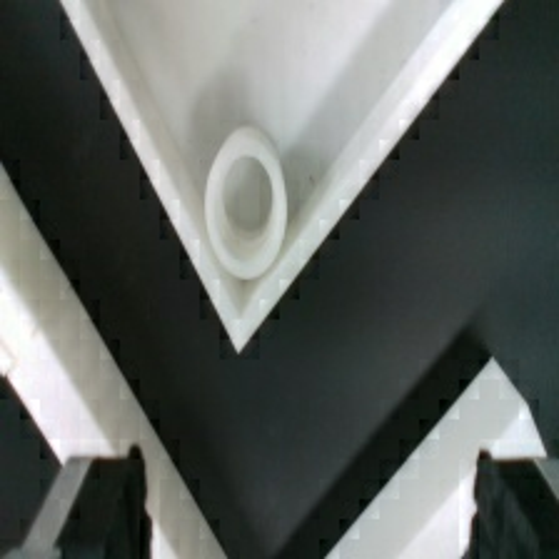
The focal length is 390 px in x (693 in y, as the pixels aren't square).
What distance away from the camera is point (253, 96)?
15.7 centimetres

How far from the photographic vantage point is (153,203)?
169 mm

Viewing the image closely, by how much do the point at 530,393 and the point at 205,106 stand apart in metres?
0.164

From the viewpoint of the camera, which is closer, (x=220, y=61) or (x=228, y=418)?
(x=220, y=61)

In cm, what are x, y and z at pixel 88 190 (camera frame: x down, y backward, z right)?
(-2.0, -16.8, -8.3)

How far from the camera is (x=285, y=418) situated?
187 millimetres

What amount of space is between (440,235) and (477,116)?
0.101ft

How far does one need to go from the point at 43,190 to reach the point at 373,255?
14.2cm

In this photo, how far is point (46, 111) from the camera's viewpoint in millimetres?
162

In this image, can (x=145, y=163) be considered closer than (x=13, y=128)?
Yes

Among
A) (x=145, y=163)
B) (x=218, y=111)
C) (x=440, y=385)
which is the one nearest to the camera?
(x=145, y=163)

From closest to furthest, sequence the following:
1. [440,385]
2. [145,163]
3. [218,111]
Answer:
[145,163], [218,111], [440,385]

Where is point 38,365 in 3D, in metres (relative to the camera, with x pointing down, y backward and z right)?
(0.021, -0.161, -0.100)

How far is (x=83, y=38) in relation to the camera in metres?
0.134

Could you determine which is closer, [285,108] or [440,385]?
[285,108]

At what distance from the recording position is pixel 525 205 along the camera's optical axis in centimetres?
16.9

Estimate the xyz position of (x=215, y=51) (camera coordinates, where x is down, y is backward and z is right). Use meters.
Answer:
(-0.049, -0.155, -0.026)

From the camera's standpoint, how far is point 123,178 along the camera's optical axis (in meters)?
0.168

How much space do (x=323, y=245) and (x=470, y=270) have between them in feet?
0.214

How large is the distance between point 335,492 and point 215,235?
0.324 ft

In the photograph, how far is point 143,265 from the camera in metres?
0.174

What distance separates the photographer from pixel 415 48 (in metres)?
0.155

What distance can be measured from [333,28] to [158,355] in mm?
111
